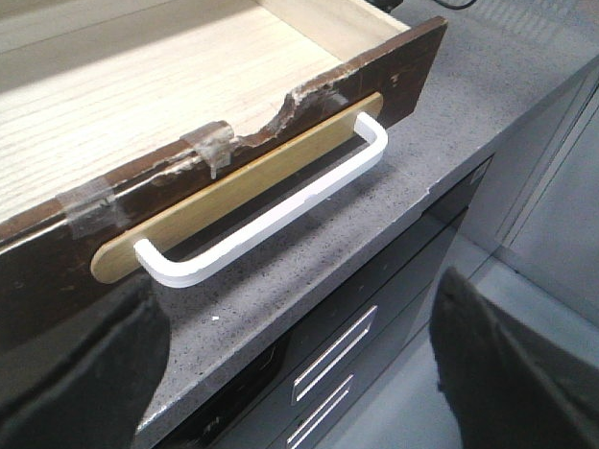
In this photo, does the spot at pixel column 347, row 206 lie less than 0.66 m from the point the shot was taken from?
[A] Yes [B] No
[A]

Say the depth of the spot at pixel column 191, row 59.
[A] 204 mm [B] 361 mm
[B]

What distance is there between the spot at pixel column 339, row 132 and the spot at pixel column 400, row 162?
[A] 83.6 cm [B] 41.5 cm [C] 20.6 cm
[C]

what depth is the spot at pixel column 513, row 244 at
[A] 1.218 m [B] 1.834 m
[A]

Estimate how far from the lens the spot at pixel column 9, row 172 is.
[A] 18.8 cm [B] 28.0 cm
[B]

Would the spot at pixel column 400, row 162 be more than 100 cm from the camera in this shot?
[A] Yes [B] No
[B]

